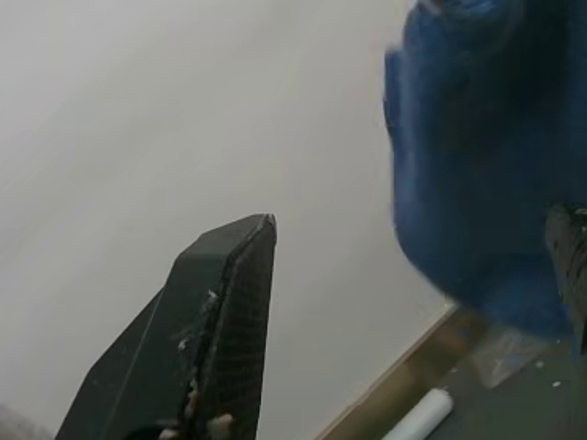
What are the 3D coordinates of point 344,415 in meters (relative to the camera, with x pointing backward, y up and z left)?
(-0.906, -0.278, -0.074)

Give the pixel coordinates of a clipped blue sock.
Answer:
[503, 132]

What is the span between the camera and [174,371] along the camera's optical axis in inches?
2.62

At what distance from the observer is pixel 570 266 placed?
0.297 ft

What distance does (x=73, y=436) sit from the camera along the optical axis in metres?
0.065

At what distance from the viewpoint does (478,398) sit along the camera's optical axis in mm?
917

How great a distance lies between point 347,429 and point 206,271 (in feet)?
2.917

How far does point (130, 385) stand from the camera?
6.7cm

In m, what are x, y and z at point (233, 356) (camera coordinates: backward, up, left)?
(-0.075, -0.016, 0.007)

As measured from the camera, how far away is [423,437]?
90.4 centimetres

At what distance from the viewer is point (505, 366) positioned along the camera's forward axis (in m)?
0.928

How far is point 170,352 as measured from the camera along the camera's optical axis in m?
0.069
